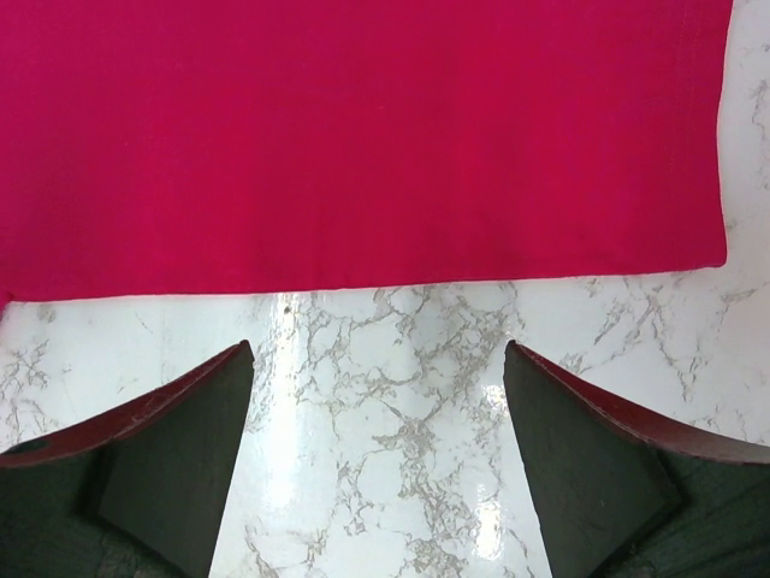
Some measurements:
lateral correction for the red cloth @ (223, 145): 8.9 centimetres to the left
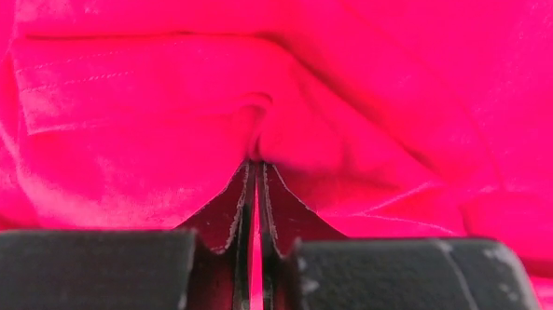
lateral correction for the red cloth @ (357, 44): 3.7 centimetres to the right
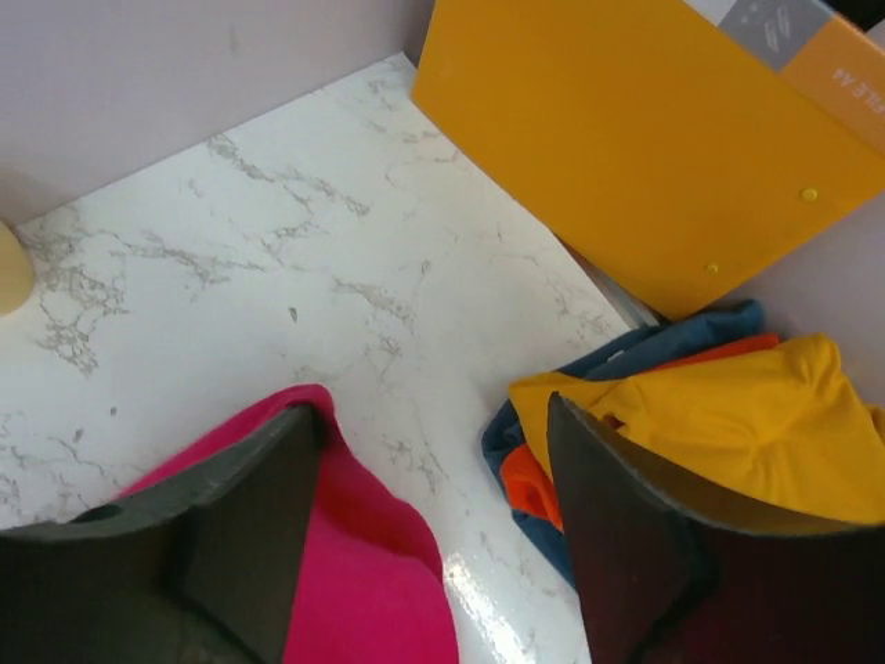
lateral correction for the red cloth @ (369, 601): 4.2 centimetres to the left
